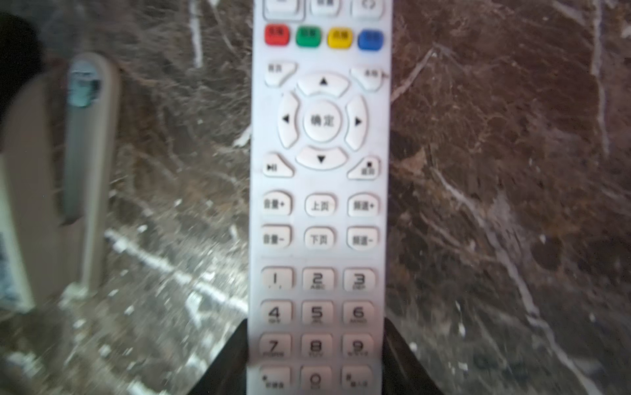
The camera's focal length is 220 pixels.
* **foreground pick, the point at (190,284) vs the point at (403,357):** the point at (403,357)
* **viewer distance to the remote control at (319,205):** 74 millimetres
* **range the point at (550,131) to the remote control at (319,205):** 142 millimetres
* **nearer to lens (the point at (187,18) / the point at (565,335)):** the point at (565,335)
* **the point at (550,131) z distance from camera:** 122 millimetres
